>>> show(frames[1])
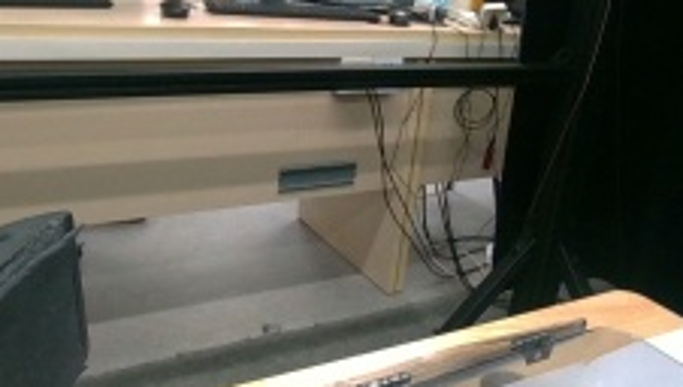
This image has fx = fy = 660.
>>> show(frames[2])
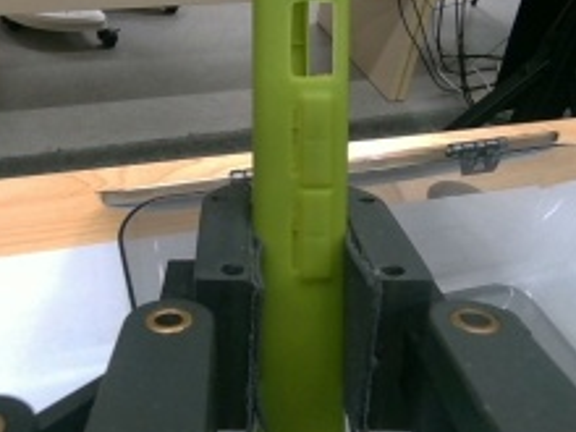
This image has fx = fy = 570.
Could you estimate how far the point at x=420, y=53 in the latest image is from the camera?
5.4 feet.

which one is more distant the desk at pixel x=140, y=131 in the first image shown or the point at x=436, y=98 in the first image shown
the point at x=436, y=98 in the first image shown

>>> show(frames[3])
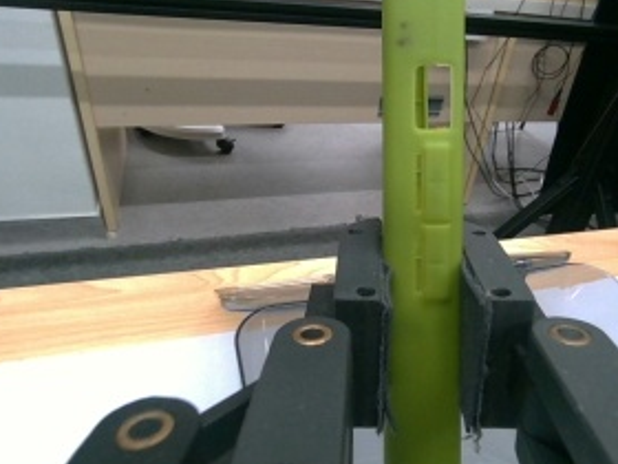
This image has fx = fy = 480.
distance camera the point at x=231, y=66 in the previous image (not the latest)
Roughly 5.9 feet.

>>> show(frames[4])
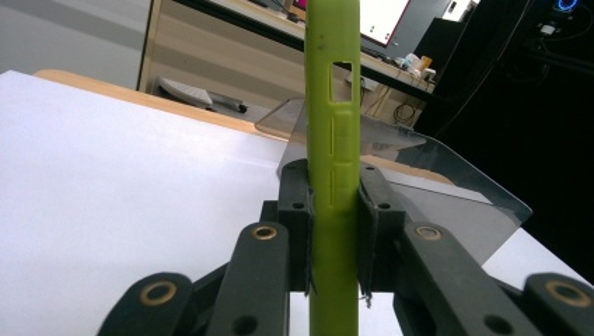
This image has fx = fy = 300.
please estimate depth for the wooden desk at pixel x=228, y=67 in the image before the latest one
About 4.2 feet from the camera.

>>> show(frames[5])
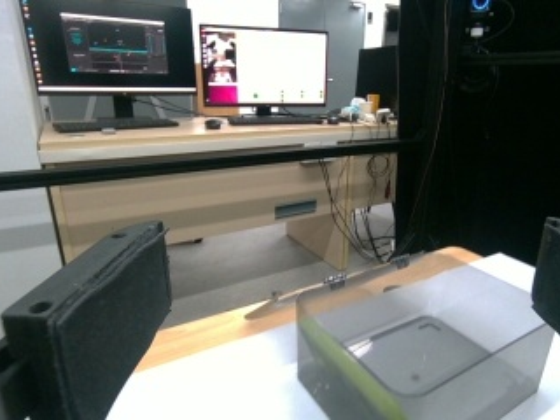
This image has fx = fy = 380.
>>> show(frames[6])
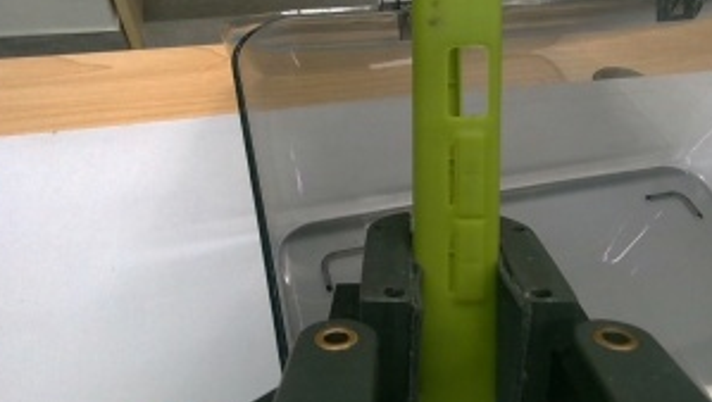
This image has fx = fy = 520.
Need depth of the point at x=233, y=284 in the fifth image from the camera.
Estimated at 6.1 feet.

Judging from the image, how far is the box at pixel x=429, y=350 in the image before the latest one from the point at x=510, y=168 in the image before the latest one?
Best guess: 4.2 feet.

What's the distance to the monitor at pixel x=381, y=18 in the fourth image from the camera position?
I'd say 5.7 feet.

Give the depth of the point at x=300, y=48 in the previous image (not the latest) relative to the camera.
Somewhere near 6.0 feet.

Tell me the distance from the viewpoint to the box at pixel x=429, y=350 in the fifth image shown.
Roughly 1.5 feet from the viewpoint.

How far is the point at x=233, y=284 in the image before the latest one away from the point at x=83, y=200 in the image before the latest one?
Just about 2.6 feet.

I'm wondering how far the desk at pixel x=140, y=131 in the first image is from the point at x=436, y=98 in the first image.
Approximately 2.5 feet.

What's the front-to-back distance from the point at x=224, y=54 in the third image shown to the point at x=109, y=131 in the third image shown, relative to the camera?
Around 0.9 feet, I think.

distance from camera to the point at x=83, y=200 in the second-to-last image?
Depth: 4.4 feet.

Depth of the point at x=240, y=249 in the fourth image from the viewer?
Roughly 0.2 feet.

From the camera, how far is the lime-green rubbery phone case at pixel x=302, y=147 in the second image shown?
Maybe 0.3 feet.

